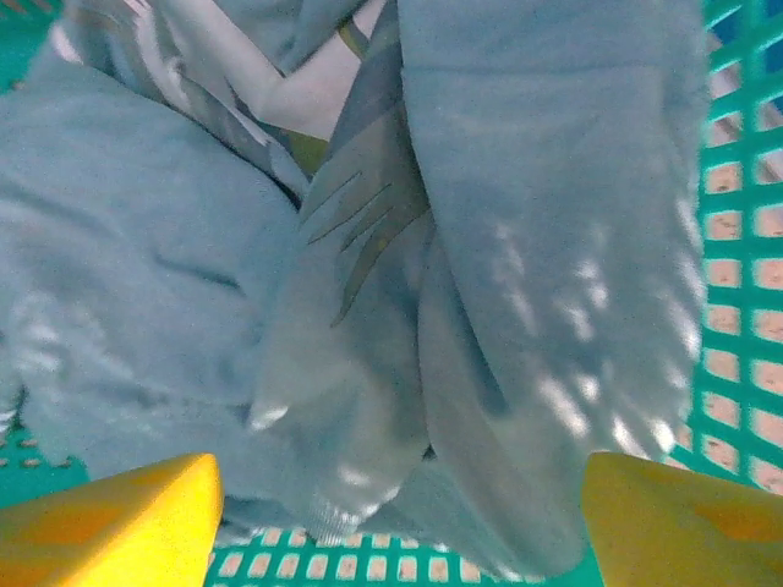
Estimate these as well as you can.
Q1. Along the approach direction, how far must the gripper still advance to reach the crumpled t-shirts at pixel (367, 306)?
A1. The crumpled t-shirts at pixel (367, 306): 1.6 in.

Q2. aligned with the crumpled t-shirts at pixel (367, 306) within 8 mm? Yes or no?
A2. no

